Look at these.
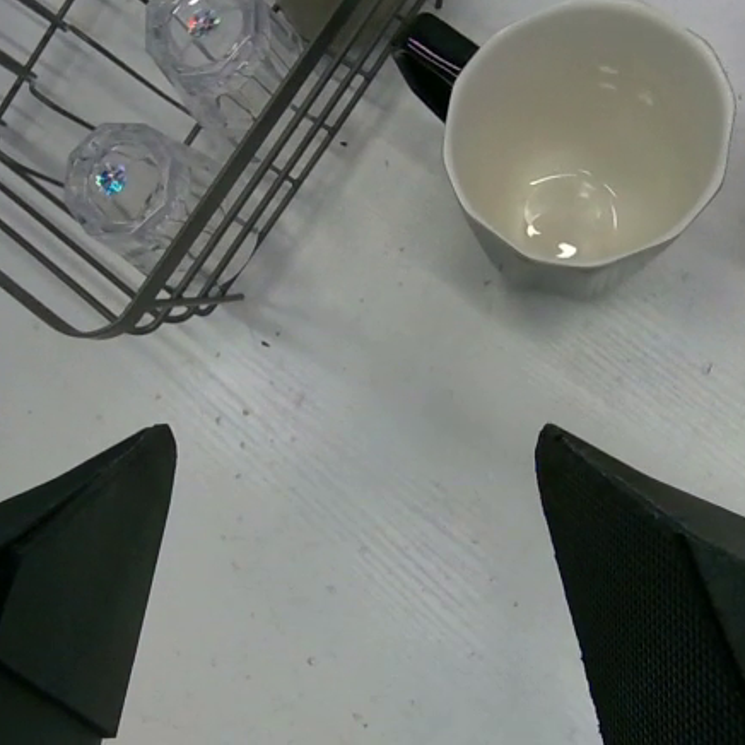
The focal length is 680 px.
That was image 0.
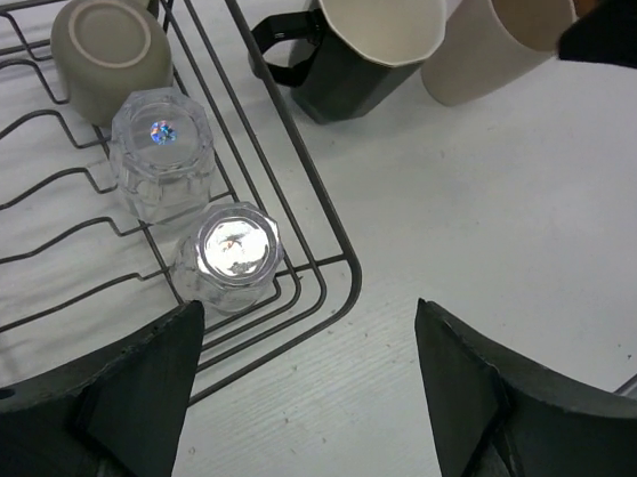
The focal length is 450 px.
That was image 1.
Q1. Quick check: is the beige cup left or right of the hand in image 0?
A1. Right.

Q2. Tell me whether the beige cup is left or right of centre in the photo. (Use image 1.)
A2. Left.

